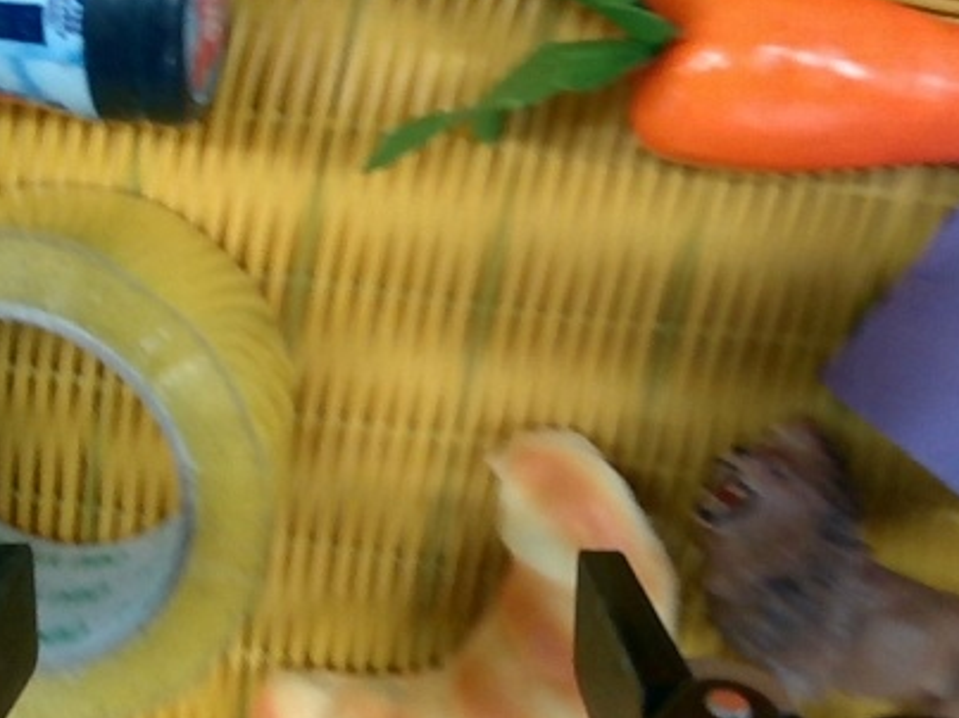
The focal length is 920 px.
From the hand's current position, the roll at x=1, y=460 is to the left.
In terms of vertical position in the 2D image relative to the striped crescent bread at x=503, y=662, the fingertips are further up.
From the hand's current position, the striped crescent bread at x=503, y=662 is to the right.
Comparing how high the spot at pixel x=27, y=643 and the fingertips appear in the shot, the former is lower.
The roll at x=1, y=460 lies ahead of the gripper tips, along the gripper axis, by 7.3 centimeters.
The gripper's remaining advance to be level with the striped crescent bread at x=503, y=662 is 4.3 centimeters.
